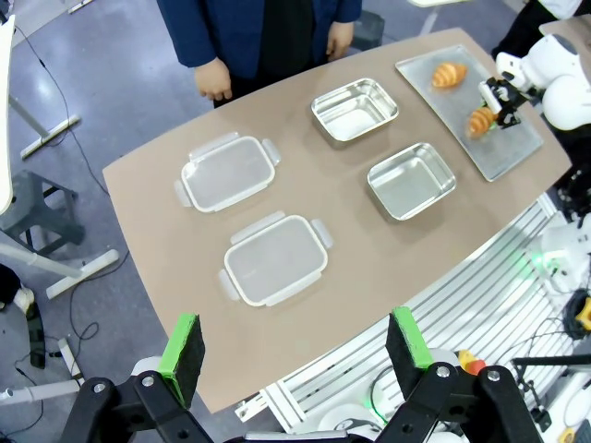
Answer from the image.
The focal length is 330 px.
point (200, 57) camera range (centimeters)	68.9
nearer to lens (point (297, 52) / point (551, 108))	point (551, 108)
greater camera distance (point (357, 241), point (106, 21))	point (106, 21)
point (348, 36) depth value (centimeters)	88.8
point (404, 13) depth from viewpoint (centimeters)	214.7
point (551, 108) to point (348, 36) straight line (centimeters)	61.7
